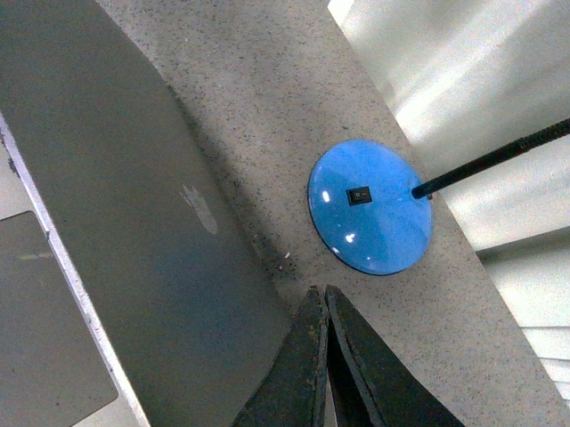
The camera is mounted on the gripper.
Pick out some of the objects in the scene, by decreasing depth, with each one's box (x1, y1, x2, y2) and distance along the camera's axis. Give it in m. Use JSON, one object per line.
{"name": "blue round disc", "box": [308, 140, 432, 275], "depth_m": 0.319}
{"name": "black rod", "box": [411, 118, 570, 199], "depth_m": 0.251}

